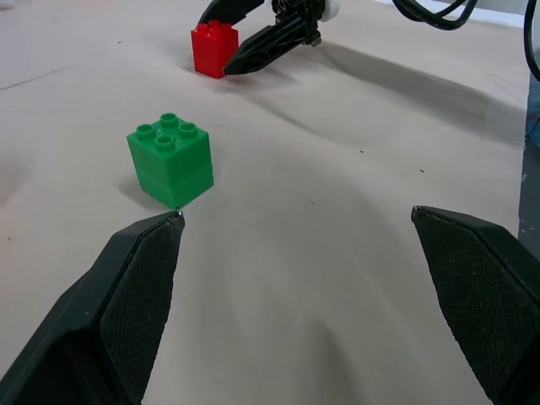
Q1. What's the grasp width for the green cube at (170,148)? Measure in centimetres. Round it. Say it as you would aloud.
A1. Four centimetres.

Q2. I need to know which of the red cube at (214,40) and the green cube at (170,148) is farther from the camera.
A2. The red cube.

